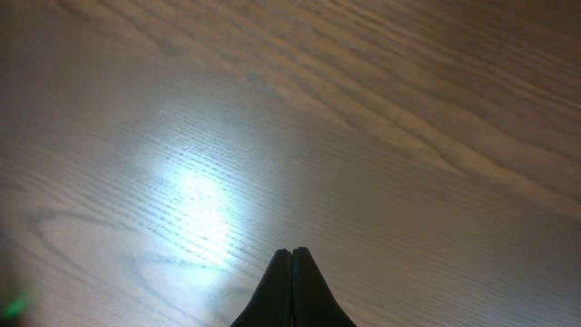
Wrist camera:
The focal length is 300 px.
The scene depth at point (315, 174) is twenty-seven centimetres.
From where the picture was taken, point (49, 304) is about thirty-four centimetres away.
The segment joining point (101, 29) and point (315, 174) has a length of twenty-three centimetres.
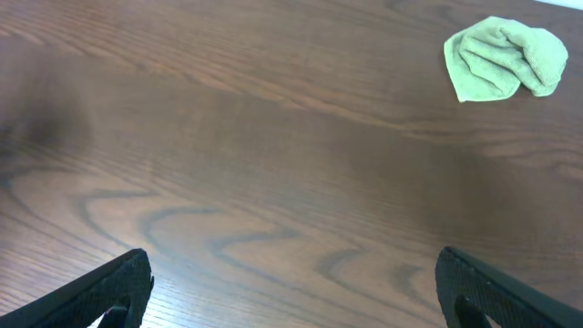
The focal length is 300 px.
The scene depth at point (313, 306) is thirty-five centimetres.
From where the picture was taken, point (109, 299) is about seven centimetres away.
The segment joining point (243, 46) and point (109, 299) has a length of forty-seven centimetres.
